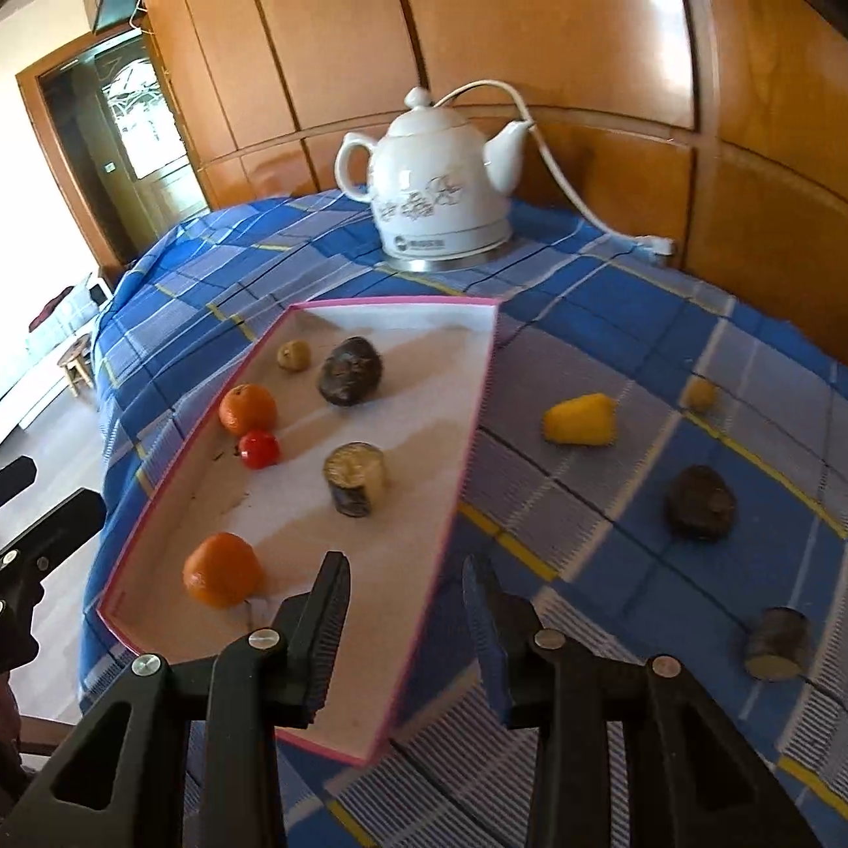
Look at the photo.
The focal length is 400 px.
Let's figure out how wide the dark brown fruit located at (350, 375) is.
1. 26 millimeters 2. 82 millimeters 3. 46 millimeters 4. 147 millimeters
3
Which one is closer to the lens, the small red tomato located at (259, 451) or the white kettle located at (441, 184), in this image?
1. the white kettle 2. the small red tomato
2
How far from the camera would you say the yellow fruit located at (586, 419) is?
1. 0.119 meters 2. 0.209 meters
2
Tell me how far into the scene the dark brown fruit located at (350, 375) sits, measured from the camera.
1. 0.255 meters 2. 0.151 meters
1
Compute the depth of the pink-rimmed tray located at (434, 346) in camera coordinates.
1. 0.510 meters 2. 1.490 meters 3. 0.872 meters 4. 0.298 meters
4
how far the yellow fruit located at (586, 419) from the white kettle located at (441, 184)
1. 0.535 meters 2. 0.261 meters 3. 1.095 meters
2
